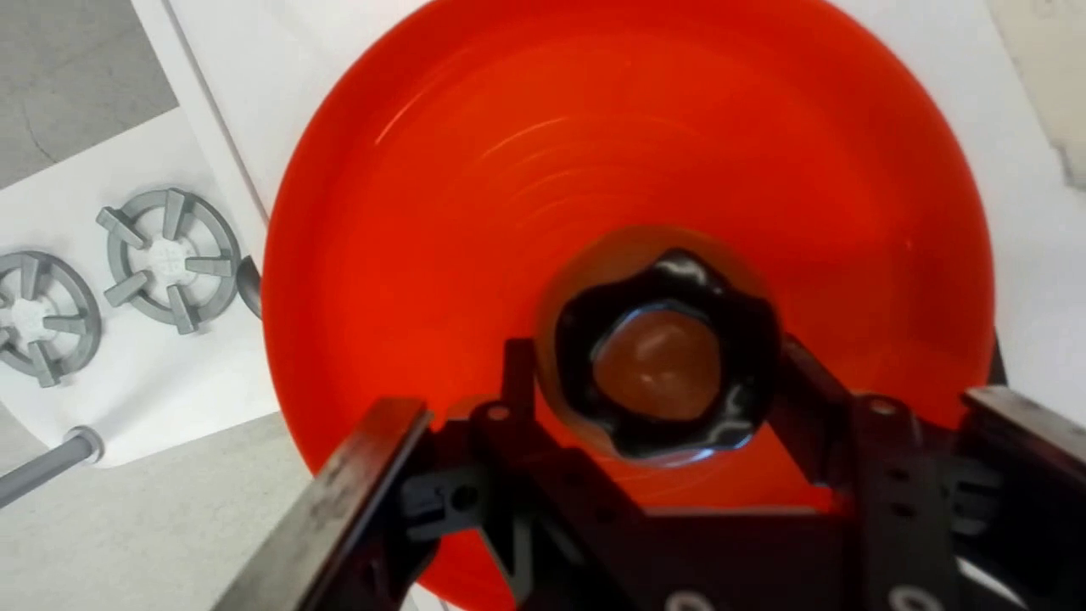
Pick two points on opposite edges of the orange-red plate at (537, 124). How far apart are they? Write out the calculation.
Real span: about 17.1 cm
Opposite edges: (268, 242), (975, 192)
Span in the image = sqrt((975 - 268)^2 + (242 - 192)^2) = 709 px
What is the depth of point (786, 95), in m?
0.154
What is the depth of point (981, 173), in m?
0.160
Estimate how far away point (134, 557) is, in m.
1.243
